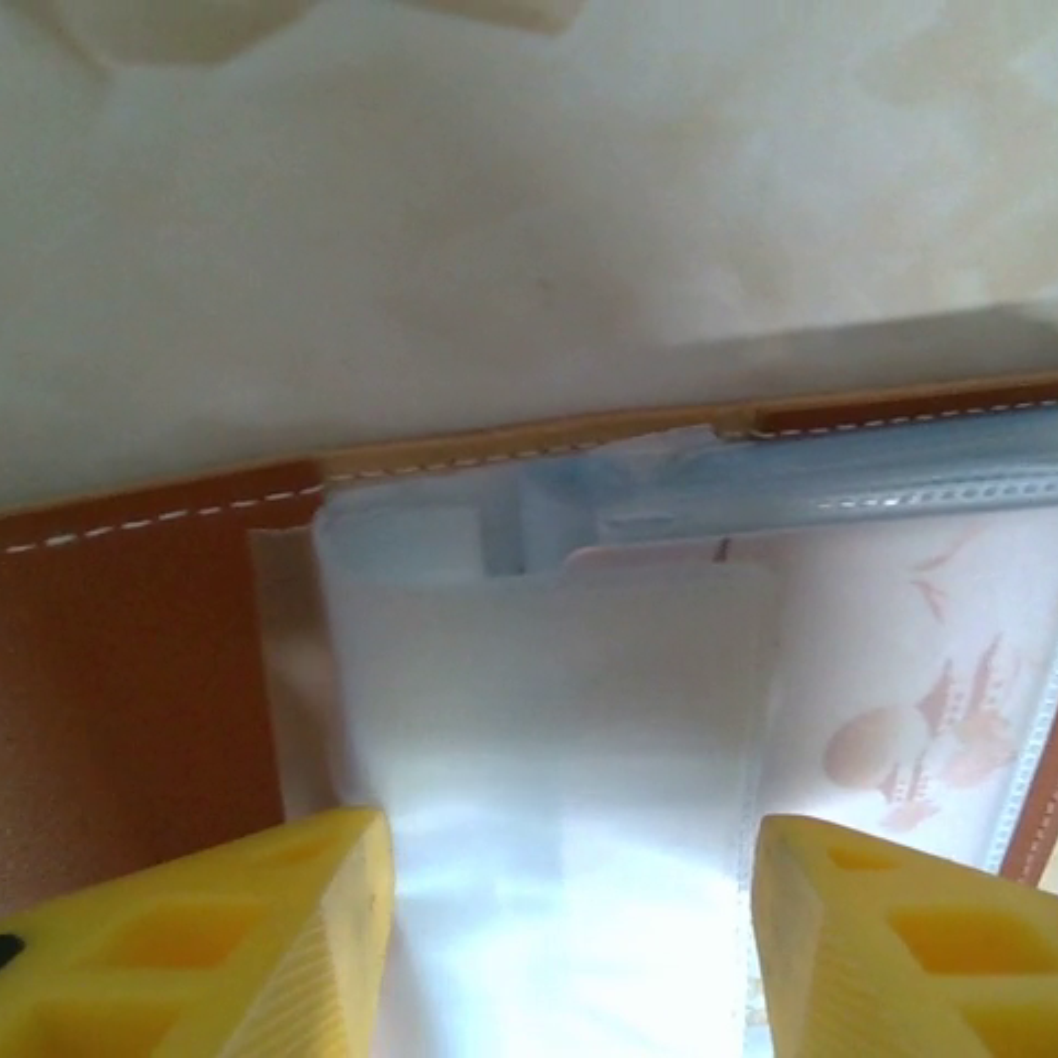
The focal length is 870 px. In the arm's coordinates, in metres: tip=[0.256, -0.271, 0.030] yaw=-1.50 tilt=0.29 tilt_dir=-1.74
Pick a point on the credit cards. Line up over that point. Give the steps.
Credit cards: at (935, 708)
Where the gripper would land: (551, 795)
Error right in the image ≈ 0.050 m
Error up in the image ≈ 0.003 m
Image right, in the arm's axes = (cos(yaw), sin(yaw)) = (cos(-1.50), sin(-1.50)) = (0.071, -0.997)
Image up, in the arm's axes = (-sin(yaw), cos(yaw)) = (0.997, 0.071)
Move = error right × image right + error up × image up = 0.050 × (0.071, -0.997) + 0.003 × (0.997, 0.071) = (0.007, -0.050) m
Goal = tip + move = (0.256, -0.271) + (0.007, -0.050) = (0.263, -0.321) m
Length of the move = √(0.007² + (-0.050)²) = 0.050 m
Lined up before the move (within 0.02 m)? 0.050 ≥ 0.02, so no
